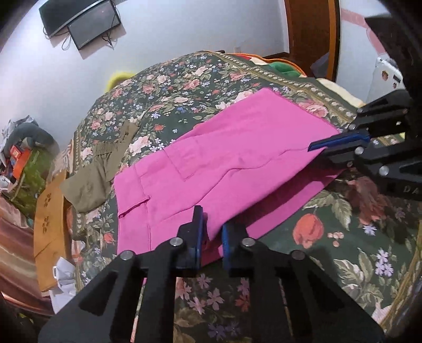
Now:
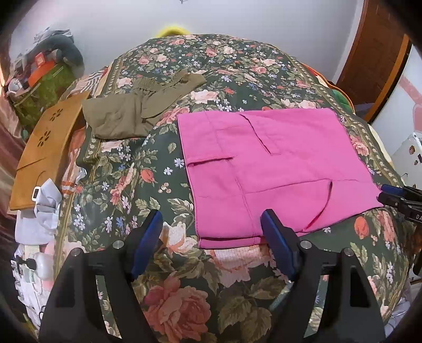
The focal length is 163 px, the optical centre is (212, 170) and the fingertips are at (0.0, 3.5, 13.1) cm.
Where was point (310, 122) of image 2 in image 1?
[243, 115]
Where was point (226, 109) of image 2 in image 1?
[159, 148]
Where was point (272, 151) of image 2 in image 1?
[185, 175]
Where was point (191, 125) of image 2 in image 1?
[123, 181]
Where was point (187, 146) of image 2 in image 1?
[119, 201]
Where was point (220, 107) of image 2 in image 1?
[153, 149]
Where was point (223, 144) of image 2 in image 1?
[144, 188]
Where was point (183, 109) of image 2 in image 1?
[124, 166]
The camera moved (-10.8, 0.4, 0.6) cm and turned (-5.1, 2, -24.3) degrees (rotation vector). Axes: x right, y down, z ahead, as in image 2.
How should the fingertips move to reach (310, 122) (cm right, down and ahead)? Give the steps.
In image 1: (243, 115)
Lens distortion: too large to triangulate
Depth ≈ 26.1 cm
Right of the camera ≈ 18.9 cm
Down from the camera ≈ -9.1 cm
From the fingertips = (right, down, depth) - fingertips = (18.9, -9.1, 26.1) - (0.0, 3.5, 13.1) = (18.9, -12.6, 13.0) cm
Between the fingers? no
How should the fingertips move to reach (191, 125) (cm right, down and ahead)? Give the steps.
In image 1: (123, 181)
Lens distortion: too large to triangulate
Depth ≈ 20.8 cm
Right of the camera ≈ -2.7 cm
Down from the camera ≈ -5.9 cm
From the fingertips = (right, down, depth) - fingertips = (-2.7, -5.9, 20.8) - (0.0, 3.5, 13.1) = (-2.7, -9.4, 7.7) cm
Between the fingers? no
